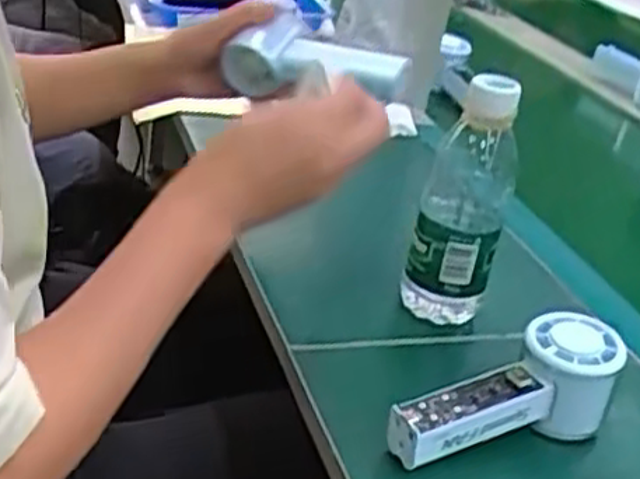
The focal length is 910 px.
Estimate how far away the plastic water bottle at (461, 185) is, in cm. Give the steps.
Opposite edges: (499, 73), (429, 322)
Physical span ≈ 18.3 cm
Span in pixels = √((499 − 429)² + (322 − 73)²) = 259 px
Distance from the camera = focal length × physical span / span in pixels = 910 × 18.3 / 259 = 64.3 cm
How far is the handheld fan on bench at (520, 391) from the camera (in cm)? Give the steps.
Opposite edges: (390, 407), (624, 366)
Physical span ≈ 14.6 cm
Span in pixels = √((624 − 390)² + (407 − 366)²) = 238 px
Distance from the camera = focal length × physical span / span in pixels = 910 × 14.6 / 238 = 55.8 cm
